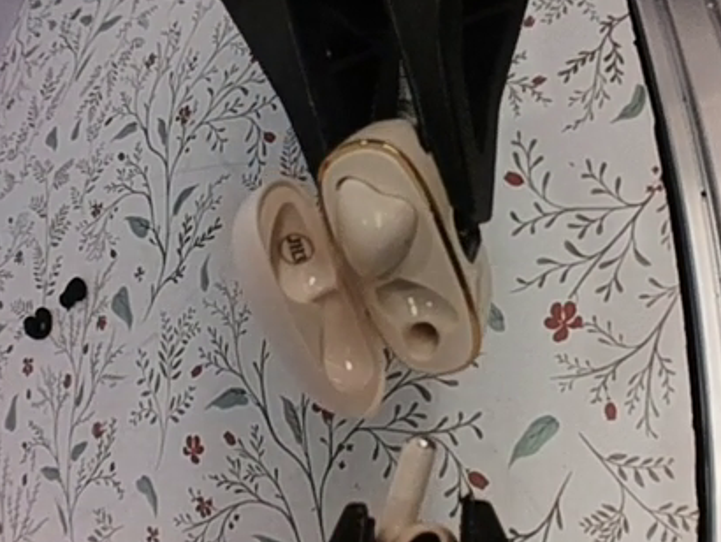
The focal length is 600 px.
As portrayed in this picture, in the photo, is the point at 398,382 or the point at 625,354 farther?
the point at 398,382

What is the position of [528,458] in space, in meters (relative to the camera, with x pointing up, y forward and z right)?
(-0.088, 0.263, 0.076)

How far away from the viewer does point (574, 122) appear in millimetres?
296

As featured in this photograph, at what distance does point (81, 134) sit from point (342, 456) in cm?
37.8

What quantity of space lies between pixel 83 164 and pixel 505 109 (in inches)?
14.29

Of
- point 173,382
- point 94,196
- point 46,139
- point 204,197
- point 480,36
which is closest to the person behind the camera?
point 480,36

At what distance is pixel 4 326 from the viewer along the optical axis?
18.77 inches

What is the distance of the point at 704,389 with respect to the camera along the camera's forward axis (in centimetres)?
23.5

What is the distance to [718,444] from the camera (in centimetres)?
22.5

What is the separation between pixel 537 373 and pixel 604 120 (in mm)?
136

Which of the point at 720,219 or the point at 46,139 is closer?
the point at 720,219

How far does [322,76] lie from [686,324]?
0.213 m

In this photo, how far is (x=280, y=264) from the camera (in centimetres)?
11.4

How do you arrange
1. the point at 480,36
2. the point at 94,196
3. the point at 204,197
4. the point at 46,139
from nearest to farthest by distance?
the point at 480,36, the point at 204,197, the point at 94,196, the point at 46,139

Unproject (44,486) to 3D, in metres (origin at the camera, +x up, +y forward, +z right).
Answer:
(-0.168, 0.402, -0.244)

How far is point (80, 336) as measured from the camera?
16.62 inches

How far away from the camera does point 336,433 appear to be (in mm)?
310

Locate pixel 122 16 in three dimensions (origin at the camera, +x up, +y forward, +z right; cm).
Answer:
(24.7, 53.1, -24.3)

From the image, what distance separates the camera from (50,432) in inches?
16.26

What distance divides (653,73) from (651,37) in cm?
2.3

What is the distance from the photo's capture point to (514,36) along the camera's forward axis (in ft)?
0.473

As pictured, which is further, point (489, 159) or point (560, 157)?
point (560, 157)

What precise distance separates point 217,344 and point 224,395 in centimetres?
3.2
